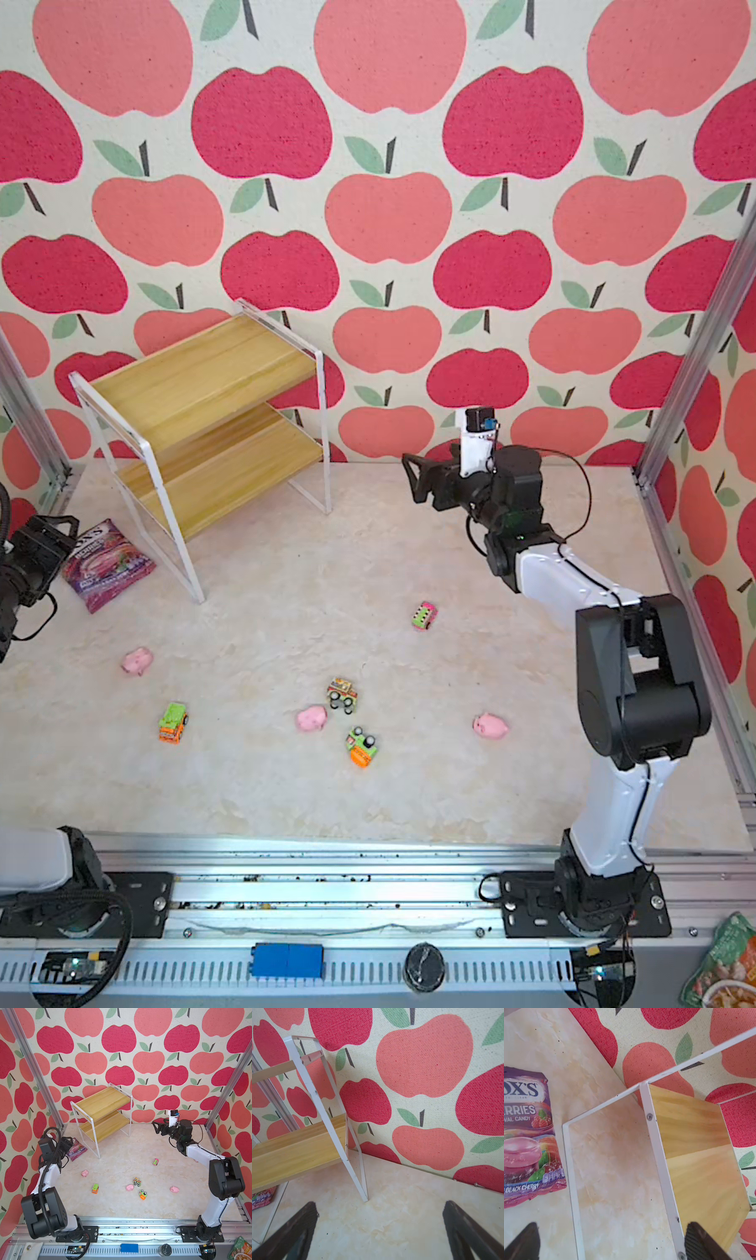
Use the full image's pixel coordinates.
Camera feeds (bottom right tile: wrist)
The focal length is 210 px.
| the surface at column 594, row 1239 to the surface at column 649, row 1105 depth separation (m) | 0.098 |
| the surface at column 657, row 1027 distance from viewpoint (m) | 0.385 |
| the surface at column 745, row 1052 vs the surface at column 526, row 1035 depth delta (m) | 0.087 |
